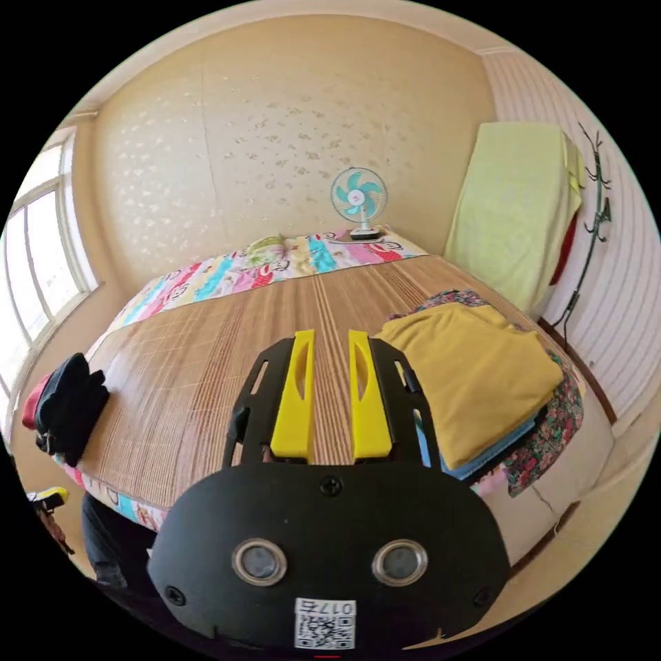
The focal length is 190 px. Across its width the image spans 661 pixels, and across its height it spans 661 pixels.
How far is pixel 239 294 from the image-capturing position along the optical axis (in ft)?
2.74

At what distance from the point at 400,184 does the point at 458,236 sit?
74.5cm

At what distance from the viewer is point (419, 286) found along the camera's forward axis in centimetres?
69.4

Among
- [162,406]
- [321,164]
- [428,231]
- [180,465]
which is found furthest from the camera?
[428,231]

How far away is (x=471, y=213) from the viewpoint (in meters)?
1.21

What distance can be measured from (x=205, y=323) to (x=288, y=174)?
1.23 metres

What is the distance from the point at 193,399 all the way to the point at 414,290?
81.4cm

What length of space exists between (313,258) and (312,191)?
67.1 cm

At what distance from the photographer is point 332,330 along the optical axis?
1.885 ft

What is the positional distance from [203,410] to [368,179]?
4.652ft

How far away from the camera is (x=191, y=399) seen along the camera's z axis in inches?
16.86

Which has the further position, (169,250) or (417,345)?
(169,250)

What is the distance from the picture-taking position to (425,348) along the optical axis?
369 mm

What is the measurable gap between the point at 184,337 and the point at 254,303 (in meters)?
0.32

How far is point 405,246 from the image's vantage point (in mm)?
1038

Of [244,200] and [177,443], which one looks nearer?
[177,443]

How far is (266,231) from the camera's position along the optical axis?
4.461 feet

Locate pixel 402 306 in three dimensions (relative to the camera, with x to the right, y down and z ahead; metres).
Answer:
(0.255, -0.101, 0.617)

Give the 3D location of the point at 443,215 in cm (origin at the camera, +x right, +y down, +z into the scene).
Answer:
(109.6, -113.8, 141.5)

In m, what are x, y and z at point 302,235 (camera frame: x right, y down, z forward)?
(-0.197, -0.823, 1.434)

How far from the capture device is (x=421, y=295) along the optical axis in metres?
0.65

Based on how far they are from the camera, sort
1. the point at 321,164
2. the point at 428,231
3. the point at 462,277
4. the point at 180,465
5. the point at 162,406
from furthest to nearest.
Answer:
the point at 428,231 > the point at 321,164 > the point at 462,277 > the point at 162,406 > the point at 180,465

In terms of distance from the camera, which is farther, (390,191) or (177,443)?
(390,191)
